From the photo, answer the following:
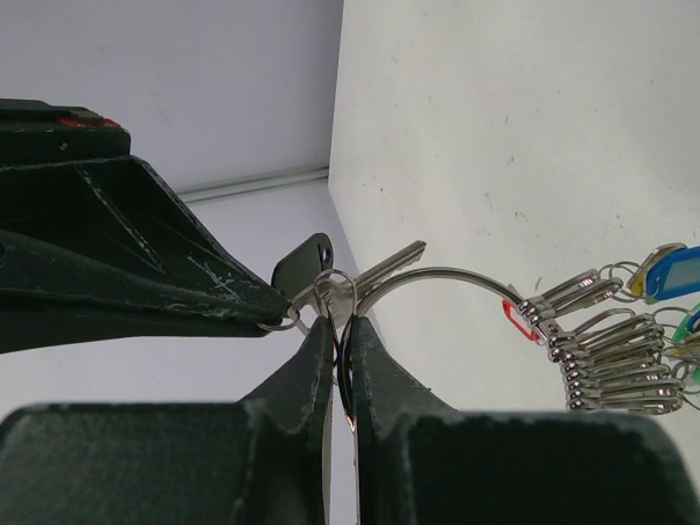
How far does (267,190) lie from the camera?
970mm

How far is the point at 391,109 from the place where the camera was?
0.55 m

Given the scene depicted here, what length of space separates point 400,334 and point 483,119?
40.9 centimetres

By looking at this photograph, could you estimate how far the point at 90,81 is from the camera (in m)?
0.67

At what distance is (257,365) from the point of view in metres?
0.79

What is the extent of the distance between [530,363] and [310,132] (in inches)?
25.86

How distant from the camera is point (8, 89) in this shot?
0.64 metres

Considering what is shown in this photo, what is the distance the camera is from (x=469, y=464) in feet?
0.10

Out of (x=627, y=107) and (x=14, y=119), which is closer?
(x=14, y=119)

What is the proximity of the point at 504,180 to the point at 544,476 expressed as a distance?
359mm

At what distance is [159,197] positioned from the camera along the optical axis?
0.524 feet

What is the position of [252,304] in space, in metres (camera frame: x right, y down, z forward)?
(-0.030, 0.013, 0.140)

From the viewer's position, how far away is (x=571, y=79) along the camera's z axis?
276 millimetres

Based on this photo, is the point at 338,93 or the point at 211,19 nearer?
the point at 211,19

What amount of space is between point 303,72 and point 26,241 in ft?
2.39

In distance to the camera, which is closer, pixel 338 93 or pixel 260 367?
pixel 338 93

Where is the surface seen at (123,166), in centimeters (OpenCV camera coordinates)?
(-8.0, -3.4, 16.0)
